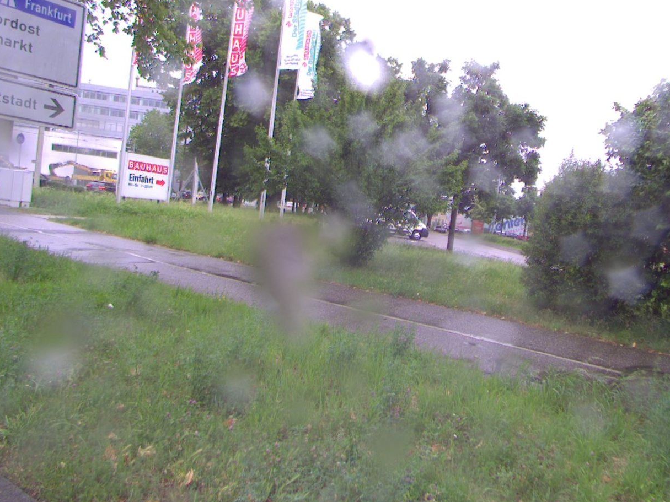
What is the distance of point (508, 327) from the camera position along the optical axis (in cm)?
855

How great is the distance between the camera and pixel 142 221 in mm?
18807

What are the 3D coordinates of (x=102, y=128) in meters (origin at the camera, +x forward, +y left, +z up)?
(8.03, 3.24, 1.67)

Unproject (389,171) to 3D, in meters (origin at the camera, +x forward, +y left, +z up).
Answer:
(14.06, -1.42, 2.00)

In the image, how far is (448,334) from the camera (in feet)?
24.7

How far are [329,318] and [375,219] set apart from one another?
19.8 ft

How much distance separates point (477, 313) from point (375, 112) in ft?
21.4

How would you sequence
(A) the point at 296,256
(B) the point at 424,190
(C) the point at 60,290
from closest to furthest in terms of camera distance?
(C) the point at 60,290 < (B) the point at 424,190 < (A) the point at 296,256

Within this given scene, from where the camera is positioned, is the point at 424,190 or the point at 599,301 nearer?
the point at 599,301

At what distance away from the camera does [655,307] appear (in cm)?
1019

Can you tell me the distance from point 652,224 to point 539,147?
9326 mm

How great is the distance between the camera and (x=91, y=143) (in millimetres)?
8016

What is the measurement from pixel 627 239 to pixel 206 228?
40.8 feet

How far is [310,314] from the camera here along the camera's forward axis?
8.06m

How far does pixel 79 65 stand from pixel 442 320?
636 cm

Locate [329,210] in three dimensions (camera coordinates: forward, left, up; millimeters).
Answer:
(13917, 114, 1005)

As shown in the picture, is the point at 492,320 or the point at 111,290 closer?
the point at 111,290

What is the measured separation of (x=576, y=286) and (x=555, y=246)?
82 cm

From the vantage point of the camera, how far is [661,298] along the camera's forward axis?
8579mm

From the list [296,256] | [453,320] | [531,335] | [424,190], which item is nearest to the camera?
[531,335]

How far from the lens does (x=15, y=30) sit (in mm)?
7356

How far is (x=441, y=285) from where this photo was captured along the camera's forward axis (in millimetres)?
10783

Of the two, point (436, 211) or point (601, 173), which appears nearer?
point (601, 173)
